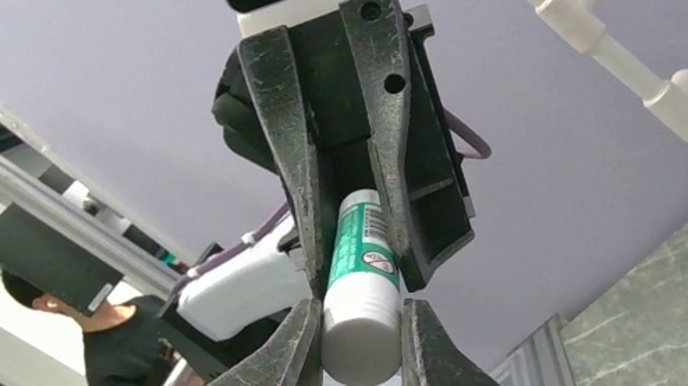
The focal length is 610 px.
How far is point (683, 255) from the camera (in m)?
0.720
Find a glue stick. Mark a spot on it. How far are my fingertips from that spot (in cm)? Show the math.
Where the fingertips would meet: pixel (370, 310), depth ≈ 14.9 cm
Glue stick: pixel (360, 340), depth ≈ 13.4 cm
Ahead = object depth - fingertip depth = 13.4 - 14.9 = -1.5 cm
Right of the fingertips ≈ -0.2 cm
Down from the fingertips ≈ 0.5 cm
Total distance = √(ahead² + right² + down²) = √((-1.5)² + (-0.2)² + 0.5²) = 1.6 cm
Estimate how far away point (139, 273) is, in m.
0.799
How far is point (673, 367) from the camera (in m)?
0.621
